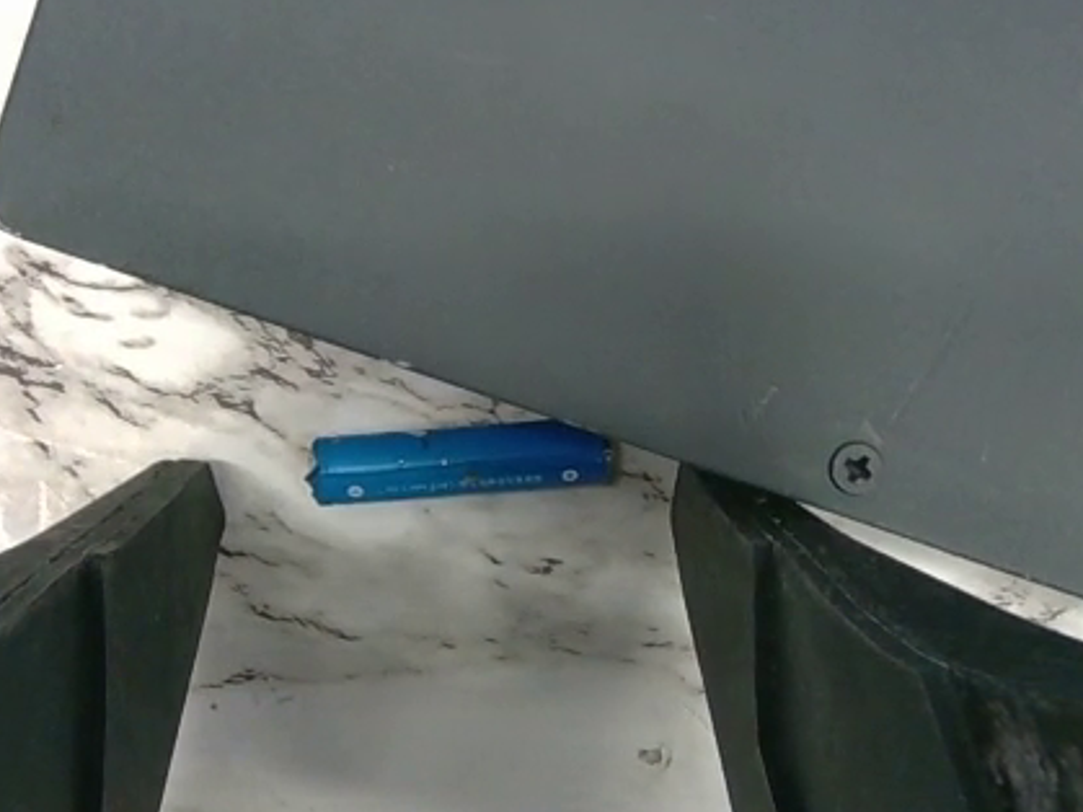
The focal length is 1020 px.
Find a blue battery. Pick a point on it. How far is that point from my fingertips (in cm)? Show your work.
Where the fingertips would meet: at (443, 486), depth ≈ 14.9 cm
Blue battery: at (544, 451), depth ≈ 14.7 cm
Ahead = object depth − fingertip depth = 14.7 − 14.9 = -0.2 cm
Right of the fingertips ≈ 1.5 cm
Down from the fingertips ≈ -0.5 cm
Straight-line distance = √(ahead² + right² + down²) = √((-0.2)² + 1.5² + (-0.5)²) = 1.6 cm
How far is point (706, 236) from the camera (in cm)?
11.0
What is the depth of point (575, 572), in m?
0.16
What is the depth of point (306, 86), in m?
0.11
